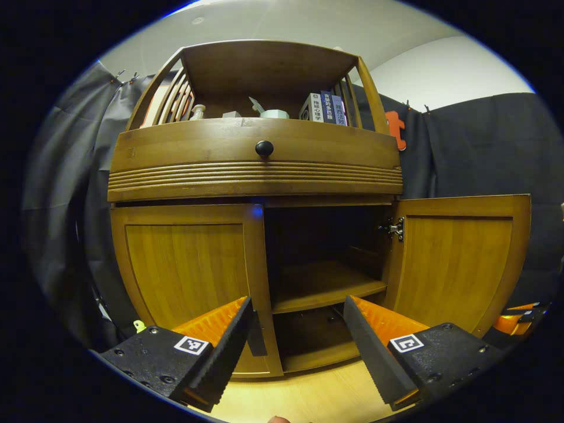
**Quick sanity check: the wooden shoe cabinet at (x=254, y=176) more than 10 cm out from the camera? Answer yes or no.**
yes

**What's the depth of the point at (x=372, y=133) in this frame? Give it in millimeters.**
about 303 mm

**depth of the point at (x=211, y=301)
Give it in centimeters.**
about 27.1 cm

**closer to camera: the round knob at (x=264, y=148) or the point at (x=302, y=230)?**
the round knob at (x=264, y=148)

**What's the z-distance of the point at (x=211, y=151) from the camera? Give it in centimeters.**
about 25.2 cm

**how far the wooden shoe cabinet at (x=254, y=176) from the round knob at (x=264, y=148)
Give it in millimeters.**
about 48 mm

